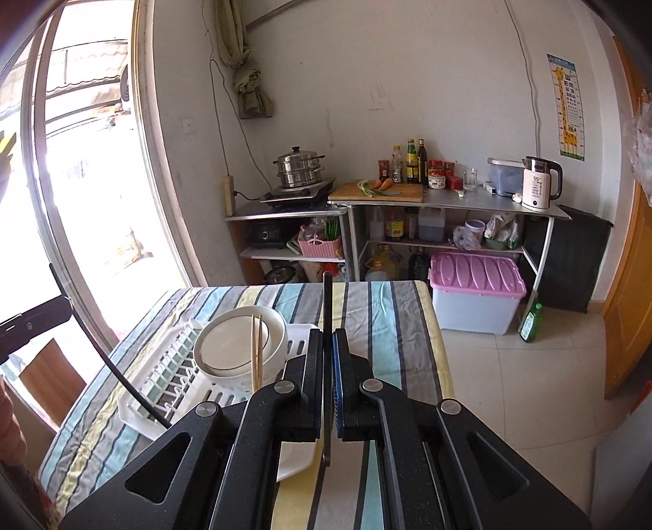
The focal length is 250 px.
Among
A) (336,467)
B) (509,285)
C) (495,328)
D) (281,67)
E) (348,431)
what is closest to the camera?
(348,431)

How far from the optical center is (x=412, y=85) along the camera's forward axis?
41.95 inches

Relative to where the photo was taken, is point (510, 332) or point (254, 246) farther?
point (254, 246)

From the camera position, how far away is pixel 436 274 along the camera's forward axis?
1.218m

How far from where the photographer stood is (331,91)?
4.077 feet

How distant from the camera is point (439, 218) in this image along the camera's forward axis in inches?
50.35

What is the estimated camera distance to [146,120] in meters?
0.838

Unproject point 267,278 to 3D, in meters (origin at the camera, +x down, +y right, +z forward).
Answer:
(0.030, -0.371, 1.631)

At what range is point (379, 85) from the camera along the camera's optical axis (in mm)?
1133

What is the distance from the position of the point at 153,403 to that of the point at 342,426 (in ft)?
1.448

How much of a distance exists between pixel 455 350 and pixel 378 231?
81.5 centimetres

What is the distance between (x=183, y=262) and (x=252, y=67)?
1.335 m

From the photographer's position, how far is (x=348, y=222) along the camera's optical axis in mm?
1181

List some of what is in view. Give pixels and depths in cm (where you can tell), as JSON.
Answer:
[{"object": "striped cloth", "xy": [387, 318], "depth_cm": 46.3}, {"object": "kettle", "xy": [540, 184]}, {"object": "green bottle", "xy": [531, 322], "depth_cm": 98.2}, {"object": "rack", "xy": [171, 379], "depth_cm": 38.1}, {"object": "steamer pot", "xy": [300, 167], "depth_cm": 125.5}, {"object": "bowls", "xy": [232, 347], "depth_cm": 36.5}]

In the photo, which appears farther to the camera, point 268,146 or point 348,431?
point 268,146

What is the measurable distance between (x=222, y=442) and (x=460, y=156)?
155.0 cm

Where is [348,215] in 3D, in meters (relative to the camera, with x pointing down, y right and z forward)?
(-0.273, 0.115, 1.158)

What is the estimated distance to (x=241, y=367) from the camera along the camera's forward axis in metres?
0.311
